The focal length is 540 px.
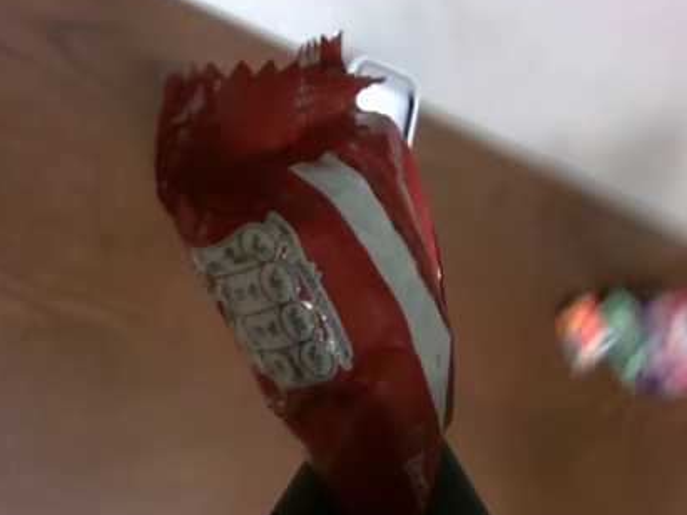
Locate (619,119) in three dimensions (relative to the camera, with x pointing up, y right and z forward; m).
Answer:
(0.181, 0.361, 0.688)

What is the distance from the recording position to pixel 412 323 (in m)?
0.074

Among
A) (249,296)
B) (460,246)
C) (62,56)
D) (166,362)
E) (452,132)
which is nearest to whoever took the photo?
(249,296)

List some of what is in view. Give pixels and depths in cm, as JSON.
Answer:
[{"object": "red packet", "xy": [318, 321], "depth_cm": 6.6}]

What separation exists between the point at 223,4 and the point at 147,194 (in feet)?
0.761

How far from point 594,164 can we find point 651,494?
1.536 feet

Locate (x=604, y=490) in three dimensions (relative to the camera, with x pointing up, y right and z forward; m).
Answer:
(-0.296, 0.331, 0.668)

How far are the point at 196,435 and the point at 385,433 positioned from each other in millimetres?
430

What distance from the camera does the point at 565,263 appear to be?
75.7 centimetres

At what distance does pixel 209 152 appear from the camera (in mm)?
71

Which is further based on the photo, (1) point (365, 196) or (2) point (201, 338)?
(2) point (201, 338)

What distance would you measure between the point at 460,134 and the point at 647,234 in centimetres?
41.0

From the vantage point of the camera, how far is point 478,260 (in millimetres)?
675

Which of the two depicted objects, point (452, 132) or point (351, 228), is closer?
point (351, 228)

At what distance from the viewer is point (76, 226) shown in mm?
460

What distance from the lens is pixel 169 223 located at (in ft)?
1.636

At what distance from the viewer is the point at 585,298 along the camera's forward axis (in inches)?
29.51

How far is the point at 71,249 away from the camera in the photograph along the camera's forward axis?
1.486ft
